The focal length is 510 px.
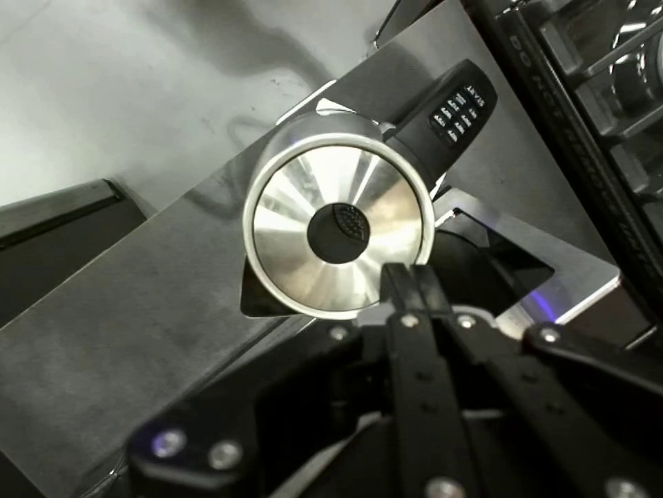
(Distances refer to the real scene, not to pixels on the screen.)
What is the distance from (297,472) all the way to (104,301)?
50.4 centimetres

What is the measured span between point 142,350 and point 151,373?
0.097ft

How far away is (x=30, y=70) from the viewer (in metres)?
1.330

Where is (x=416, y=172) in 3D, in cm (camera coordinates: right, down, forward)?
(5.0, -4.5, 30.2)

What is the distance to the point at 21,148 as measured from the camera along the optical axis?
4.506 ft

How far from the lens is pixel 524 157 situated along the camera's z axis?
20.45 inches

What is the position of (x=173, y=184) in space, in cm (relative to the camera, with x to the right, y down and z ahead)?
(-44.2, -18.1, 141.0)

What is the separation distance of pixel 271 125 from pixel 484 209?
106.6 cm

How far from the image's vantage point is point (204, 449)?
0.277 ft

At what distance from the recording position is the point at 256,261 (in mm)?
312

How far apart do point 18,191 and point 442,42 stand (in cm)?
133.4

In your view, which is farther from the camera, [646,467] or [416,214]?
[416,214]

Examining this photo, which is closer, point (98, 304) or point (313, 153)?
point (313, 153)

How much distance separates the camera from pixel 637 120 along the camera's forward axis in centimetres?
41.3

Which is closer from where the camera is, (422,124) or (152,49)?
(422,124)

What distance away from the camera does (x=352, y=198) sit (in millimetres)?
300

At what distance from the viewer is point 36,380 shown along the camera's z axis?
1.881 ft
